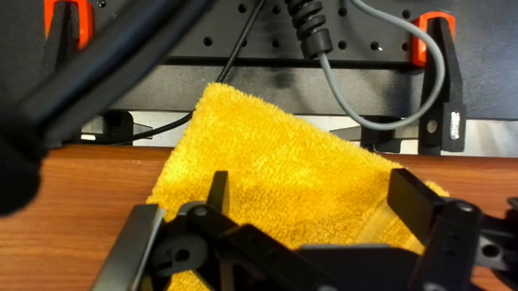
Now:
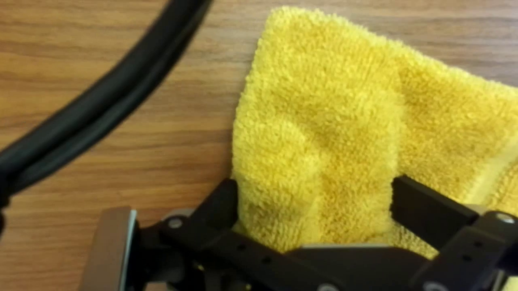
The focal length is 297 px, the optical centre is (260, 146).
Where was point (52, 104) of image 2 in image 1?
out of view
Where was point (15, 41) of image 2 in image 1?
out of view
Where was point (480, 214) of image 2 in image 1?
on the gripper
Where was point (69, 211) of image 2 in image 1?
out of view
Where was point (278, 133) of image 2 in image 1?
out of view
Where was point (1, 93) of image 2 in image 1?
out of view
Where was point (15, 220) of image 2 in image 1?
out of view
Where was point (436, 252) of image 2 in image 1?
on the gripper
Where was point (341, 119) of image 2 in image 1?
out of view
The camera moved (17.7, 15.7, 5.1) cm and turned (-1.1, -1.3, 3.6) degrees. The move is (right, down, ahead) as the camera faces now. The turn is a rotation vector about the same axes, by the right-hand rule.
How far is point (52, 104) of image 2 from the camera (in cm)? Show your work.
In image 1: out of view, so can't triangulate
Depth by eye ~ 13.8 cm
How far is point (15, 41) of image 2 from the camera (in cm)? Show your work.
In image 1: out of view, so can't triangulate
Depth by eye ~ 13.6 cm
